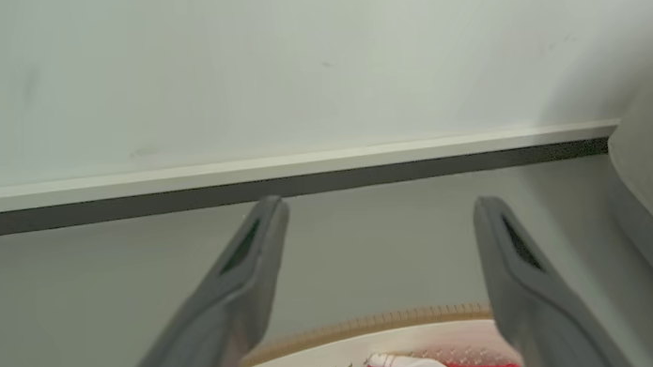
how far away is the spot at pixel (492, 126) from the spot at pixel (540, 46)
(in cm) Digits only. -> 12.5
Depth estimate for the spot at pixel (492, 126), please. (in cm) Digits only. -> 61.9
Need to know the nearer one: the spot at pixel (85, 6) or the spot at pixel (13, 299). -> spot at pixel (85, 6)
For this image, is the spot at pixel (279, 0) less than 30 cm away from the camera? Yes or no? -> no
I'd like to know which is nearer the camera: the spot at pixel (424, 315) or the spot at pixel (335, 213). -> spot at pixel (424, 315)
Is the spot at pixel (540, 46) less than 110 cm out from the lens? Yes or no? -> yes
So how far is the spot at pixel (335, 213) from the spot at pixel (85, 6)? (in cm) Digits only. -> 35.3
